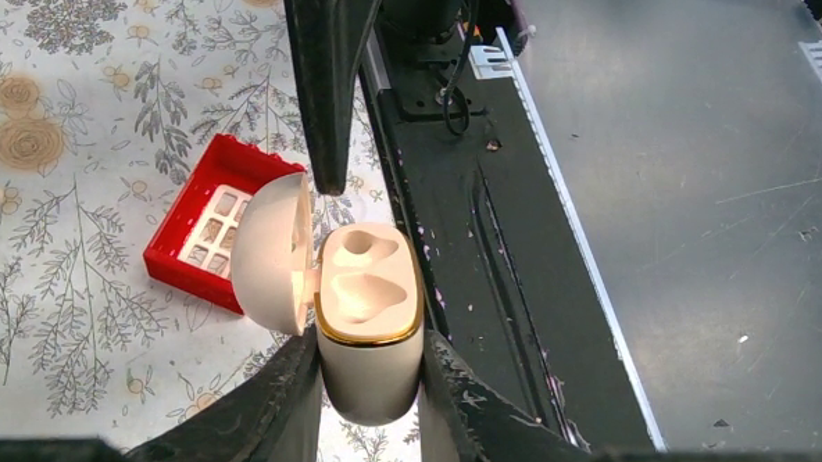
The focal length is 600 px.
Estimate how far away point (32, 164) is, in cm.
38.1
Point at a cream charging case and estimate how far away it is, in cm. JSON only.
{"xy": [360, 290], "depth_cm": 12.8}
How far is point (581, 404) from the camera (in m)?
0.392
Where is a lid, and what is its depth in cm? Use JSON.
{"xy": [274, 278], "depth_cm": 11.8}
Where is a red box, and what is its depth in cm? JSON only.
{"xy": [238, 165], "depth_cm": 39.8}
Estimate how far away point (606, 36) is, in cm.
54.7
